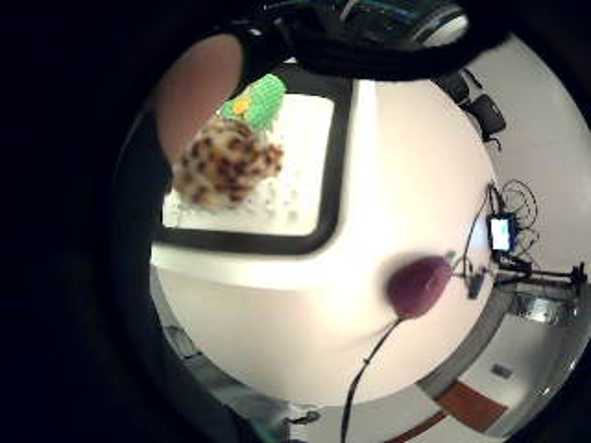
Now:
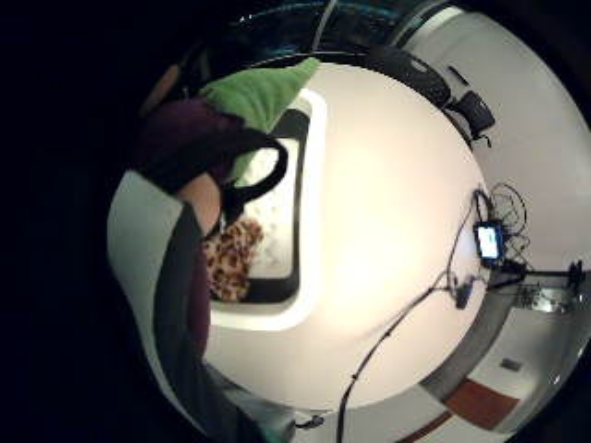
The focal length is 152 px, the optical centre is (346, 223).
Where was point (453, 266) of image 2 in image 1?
[469, 253]
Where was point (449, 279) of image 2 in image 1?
[465, 266]
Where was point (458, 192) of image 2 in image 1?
[474, 185]
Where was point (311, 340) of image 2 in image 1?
[330, 320]
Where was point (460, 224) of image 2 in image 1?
[475, 214]
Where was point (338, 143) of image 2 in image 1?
[375, 115]
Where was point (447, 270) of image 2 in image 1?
[464, 256]
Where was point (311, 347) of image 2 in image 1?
[328, 330]
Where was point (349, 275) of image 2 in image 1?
[381, 245]
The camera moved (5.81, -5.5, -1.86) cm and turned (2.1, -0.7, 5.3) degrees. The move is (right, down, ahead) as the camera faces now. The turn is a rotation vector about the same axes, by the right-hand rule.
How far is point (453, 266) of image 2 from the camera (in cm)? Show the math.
Match in image 1: (469, 253)
Lens distortion: too large to triangulate
Depth ~ 35.4 cm
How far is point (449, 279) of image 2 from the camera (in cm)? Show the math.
Match in image 1: (465, 266)
Lens distortion: too large to triangulate
Depth ~ 34.0 cm
